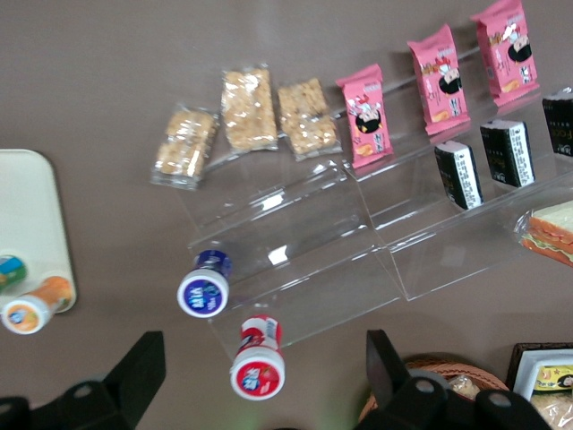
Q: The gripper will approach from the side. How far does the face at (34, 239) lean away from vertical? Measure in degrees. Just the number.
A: 89
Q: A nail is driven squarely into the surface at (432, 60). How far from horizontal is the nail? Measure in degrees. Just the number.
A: 81
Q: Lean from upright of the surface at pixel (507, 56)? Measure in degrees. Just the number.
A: 86
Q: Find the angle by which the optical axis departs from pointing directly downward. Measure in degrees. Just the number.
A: 16
